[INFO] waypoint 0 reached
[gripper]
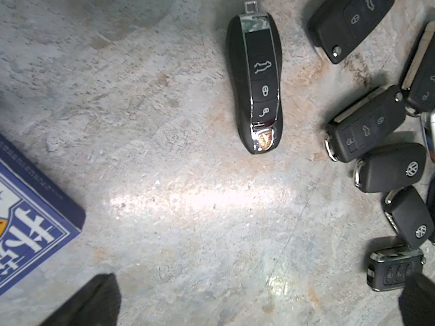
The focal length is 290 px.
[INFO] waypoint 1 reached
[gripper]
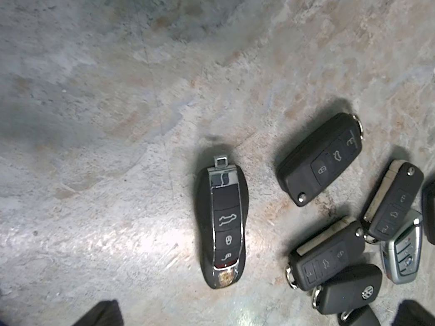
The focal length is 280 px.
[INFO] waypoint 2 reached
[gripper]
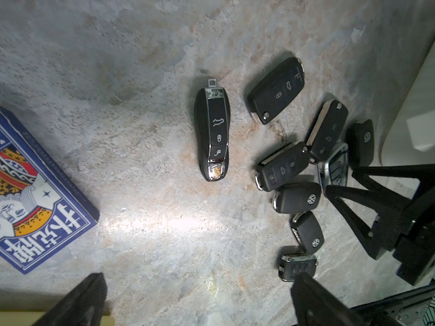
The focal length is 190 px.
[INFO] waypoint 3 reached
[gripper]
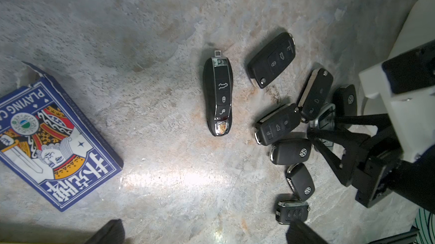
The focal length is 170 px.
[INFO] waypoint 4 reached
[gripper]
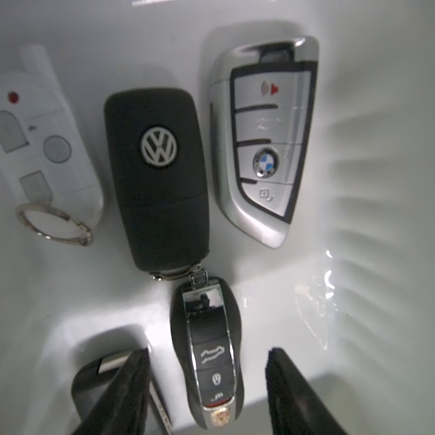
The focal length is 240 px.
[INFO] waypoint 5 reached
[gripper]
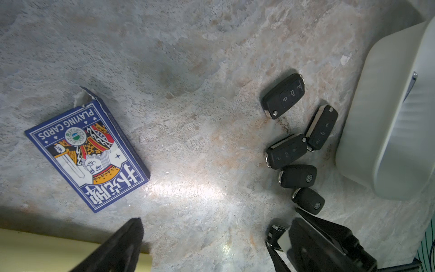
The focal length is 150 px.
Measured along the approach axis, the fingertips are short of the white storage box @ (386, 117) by 13.0 centimetres.
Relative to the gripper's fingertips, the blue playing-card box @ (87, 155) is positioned 11.6 centimetres to the left, 1.3 centimetres up and 5.4 centimetres forward.
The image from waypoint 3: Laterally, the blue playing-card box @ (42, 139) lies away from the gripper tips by 12.2 centimetres to the left.
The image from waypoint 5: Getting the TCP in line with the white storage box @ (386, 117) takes 22.8 centimetres to the right and 1.9 centimetres up.
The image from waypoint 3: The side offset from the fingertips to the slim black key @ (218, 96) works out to 1.4 centimetres to the right.
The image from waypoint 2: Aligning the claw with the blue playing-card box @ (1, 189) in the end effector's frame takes 12.1 centimetres to the left and 2.6 centimetres up.
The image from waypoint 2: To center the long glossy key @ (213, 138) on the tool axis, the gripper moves 1.4 centimetres to the right and 3.9 centimetres up.
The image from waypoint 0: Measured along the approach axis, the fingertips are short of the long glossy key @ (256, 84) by 8.8 centimetres.
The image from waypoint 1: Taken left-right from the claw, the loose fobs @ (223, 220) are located 1.8 centimetres to the left.
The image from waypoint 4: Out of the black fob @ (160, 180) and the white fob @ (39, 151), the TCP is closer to the black fob.
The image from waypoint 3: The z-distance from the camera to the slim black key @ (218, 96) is 16.9 centimetres.
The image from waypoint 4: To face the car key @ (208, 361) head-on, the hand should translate 0.0 centimetres to the right and 0.7 centimetres down.
